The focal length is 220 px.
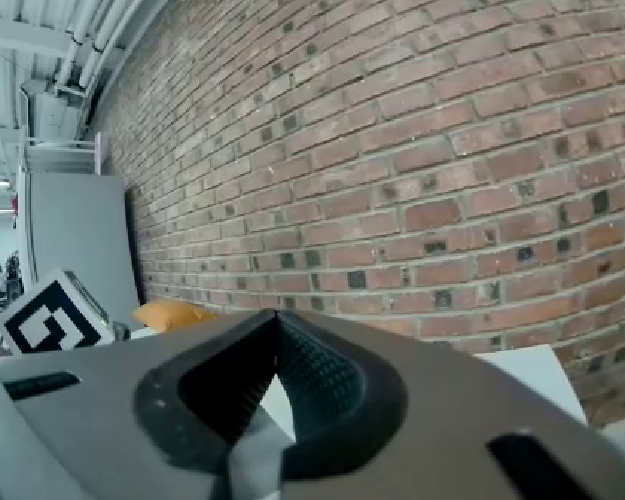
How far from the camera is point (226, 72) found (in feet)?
1.864

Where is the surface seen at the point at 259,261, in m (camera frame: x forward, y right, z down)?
(0.649, -0.152, 0.035)

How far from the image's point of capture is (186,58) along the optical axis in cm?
64.4

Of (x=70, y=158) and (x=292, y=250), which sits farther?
(x=70, y=158)

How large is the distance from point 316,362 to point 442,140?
0.467 m

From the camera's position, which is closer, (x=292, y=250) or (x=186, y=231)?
(x=292, y=250)

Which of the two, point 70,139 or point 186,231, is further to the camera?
point 70,139

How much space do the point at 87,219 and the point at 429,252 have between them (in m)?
1.376

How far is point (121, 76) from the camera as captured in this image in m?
1.007

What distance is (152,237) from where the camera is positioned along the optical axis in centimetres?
95.7

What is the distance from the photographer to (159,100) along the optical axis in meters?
0.774

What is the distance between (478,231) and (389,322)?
0.266 meters

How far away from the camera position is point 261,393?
4.08 inches

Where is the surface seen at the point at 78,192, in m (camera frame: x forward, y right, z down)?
(0.723, -1.140, -0.226)

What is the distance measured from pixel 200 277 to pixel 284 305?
390 millimetres

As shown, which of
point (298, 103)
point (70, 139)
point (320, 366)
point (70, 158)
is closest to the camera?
point (320, 366)

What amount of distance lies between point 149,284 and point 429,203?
51.97 inches

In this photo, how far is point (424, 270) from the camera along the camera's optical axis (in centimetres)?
46.0

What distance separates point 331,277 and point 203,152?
605 mm

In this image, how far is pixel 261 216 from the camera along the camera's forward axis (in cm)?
61.7

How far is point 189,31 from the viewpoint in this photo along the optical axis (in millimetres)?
614

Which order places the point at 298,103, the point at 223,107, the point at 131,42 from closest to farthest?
1. the point at 298,103
2. the point at 223,107
3. the point at 131,42

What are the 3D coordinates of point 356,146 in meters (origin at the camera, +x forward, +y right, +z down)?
(0.462, 0.103, -0.223)
